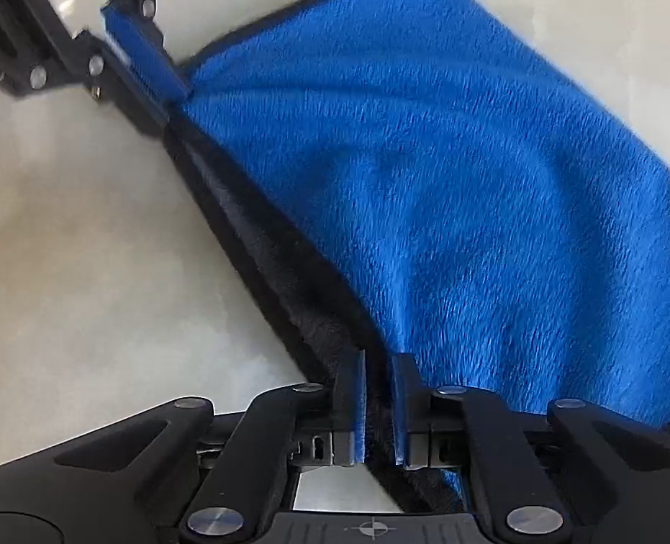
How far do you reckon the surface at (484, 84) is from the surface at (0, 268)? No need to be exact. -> approximately 0.24 meters
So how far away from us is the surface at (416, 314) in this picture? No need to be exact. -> approximately 0.19 meters
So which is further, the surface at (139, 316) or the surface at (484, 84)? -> the surface at (484, 84)
